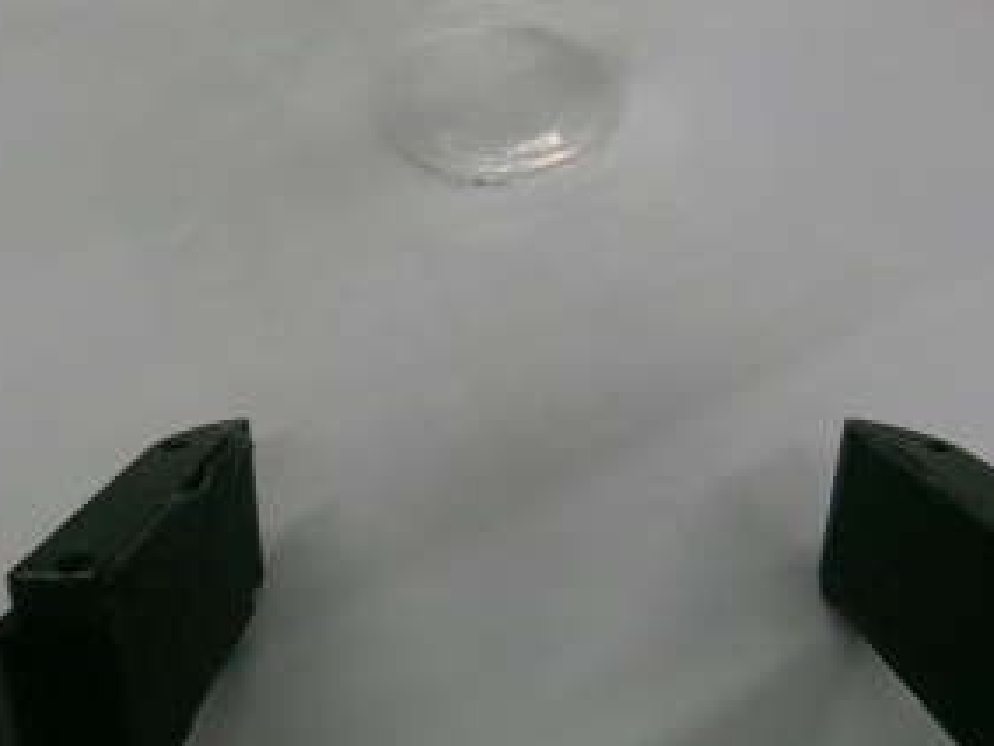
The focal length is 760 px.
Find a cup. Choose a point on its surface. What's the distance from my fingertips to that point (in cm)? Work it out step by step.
Where the fingertips would meet: pixel (530, 471), depth ≈ 11.4 cm
Cup: pixel (498, 71), depth ≈ 15.8 cm
Forward = object depth - fingertip depth = 15.8 - 11.4 = 4.4 cm
Right of the fingertips ≈ -0.3 cm
Down from the fingertips ≈ -8.0 cm
Distance = sqrt(forward^2 + right^2 + down^2) = sqrt(4.4^2 + (-0.3)^2 + (-8.0)^2) = 9.1 cm
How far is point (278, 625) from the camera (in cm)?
10.3
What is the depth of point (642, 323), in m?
0.13
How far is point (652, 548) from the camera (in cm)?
10.8
